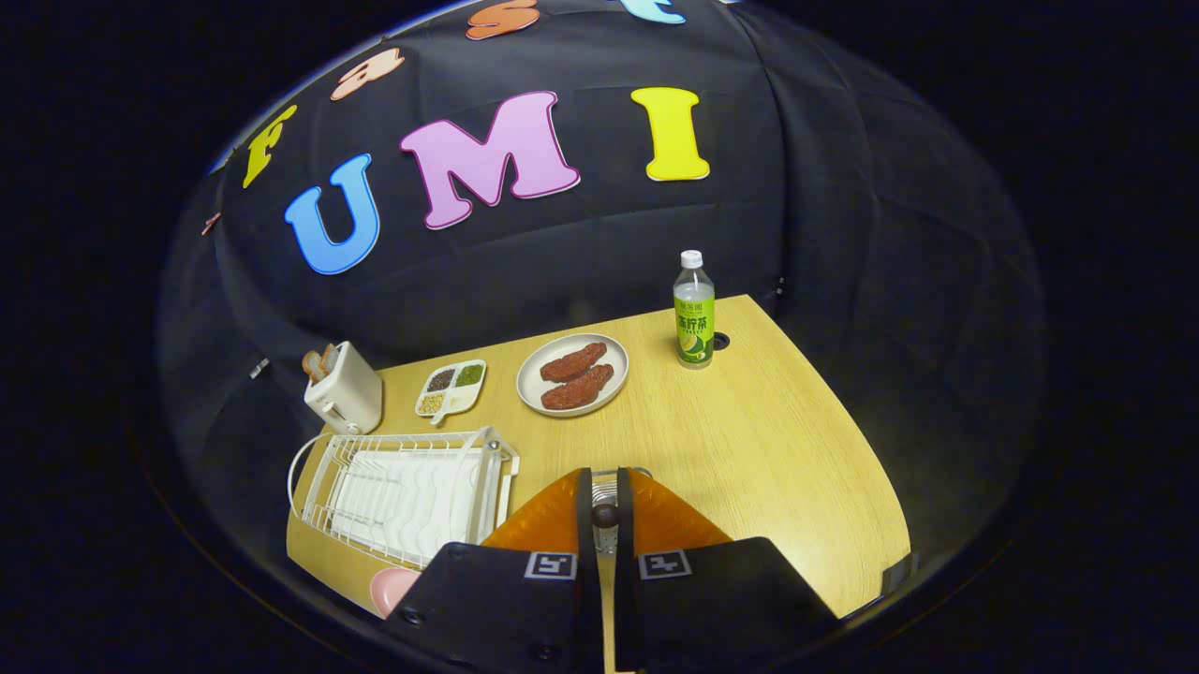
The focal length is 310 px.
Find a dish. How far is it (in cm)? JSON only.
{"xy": [572, 374], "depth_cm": 51.5}
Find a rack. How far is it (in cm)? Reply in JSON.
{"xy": [403, 496], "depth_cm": 35.5}
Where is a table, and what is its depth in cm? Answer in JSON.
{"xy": [768, 440], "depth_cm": 34.7}
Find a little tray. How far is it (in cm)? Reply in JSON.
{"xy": [451, 386], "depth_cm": 56.5}
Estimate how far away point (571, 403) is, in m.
0.460
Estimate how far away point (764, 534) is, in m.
0.243
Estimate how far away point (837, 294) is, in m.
0.625
